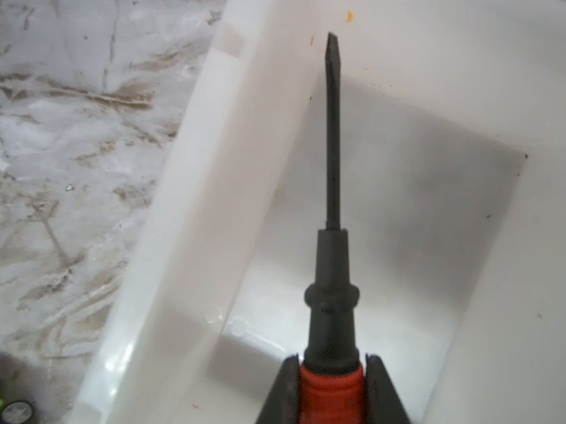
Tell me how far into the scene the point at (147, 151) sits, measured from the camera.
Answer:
17 centimeters
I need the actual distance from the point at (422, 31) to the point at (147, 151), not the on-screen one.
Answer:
13 centimeters
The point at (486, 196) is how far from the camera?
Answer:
14 centimeters
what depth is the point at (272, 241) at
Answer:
16 centimeters
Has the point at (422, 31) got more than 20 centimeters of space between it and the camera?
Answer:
no
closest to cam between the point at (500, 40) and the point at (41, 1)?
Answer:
the point at (500, 40)
